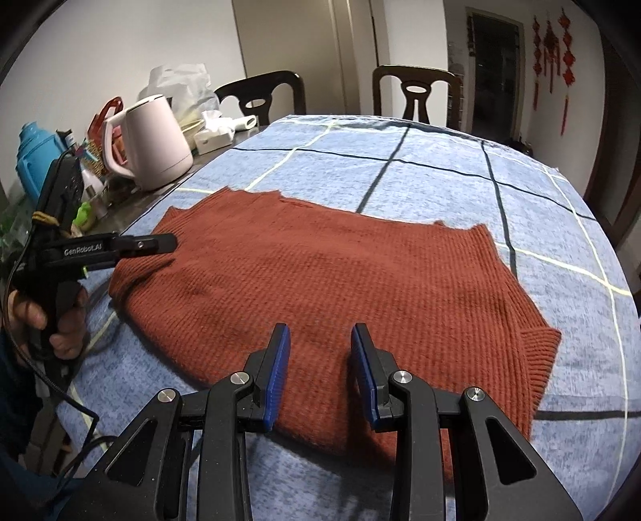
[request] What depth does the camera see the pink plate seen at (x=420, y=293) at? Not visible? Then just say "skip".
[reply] skip
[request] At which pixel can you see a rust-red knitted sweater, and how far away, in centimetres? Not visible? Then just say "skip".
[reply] (x=321, y=277), 17.5 cm
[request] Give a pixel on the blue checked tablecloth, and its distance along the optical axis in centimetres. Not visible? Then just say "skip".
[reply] (x=401, y=180), 28.9 cm
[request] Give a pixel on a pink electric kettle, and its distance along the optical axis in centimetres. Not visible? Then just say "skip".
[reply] (x=154, y=146), 38.2 cm
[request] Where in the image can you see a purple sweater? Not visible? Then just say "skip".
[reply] skip
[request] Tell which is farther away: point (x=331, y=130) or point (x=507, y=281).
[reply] point (x=331, y=130)
